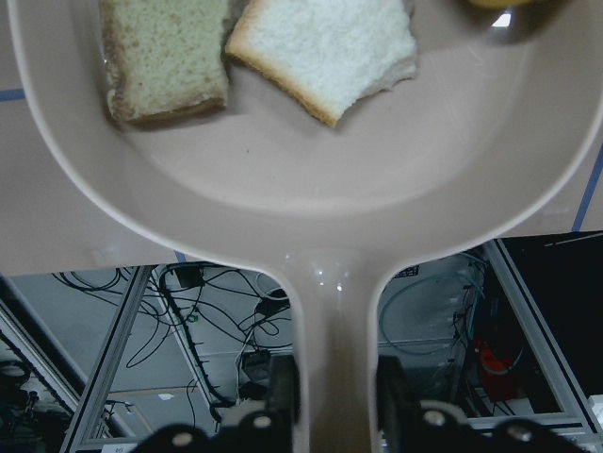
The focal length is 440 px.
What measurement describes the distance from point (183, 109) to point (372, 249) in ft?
0.360

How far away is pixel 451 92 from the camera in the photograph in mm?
221

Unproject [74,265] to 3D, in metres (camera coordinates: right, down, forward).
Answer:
(-0.278, 0.048, 0.533)

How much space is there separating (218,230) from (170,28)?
0.313 feet

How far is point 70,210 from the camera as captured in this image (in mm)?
486

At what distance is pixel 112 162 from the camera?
18.2 cm

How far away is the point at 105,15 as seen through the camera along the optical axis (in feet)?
0.630

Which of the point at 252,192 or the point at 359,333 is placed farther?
the point at 252,192

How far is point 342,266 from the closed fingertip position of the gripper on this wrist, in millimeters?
43

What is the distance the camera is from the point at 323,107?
21.1 centimetres

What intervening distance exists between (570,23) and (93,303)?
154.1cm

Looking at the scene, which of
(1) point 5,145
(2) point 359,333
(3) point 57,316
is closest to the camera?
(2) point 359,333

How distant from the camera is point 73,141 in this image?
0.539ft

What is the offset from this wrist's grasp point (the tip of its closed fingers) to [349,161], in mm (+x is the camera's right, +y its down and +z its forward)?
(11, -91, 63)

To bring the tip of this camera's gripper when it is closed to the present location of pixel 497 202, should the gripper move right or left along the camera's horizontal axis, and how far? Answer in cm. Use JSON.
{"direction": "right", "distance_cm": 6.9}

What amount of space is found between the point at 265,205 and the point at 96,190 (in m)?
0.080

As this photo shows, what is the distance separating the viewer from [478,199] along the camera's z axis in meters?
0.191

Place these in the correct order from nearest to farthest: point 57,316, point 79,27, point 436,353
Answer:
point 79,27 < point 57,316 < point 436,353

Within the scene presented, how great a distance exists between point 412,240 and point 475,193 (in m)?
0.041

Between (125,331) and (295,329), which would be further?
(125,331)

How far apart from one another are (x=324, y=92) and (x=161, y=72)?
76 mm

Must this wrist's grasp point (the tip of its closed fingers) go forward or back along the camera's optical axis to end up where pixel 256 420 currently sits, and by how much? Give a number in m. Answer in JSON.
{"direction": "back", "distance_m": 0.048}

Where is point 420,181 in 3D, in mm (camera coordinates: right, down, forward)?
(59, -22, 220)

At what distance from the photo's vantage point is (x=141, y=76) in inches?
7.86

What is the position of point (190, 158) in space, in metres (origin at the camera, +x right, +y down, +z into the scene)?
(-0.054, -0.033, 0.212)

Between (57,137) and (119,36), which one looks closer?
(57,137)

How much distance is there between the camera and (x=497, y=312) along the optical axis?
1.276 meters
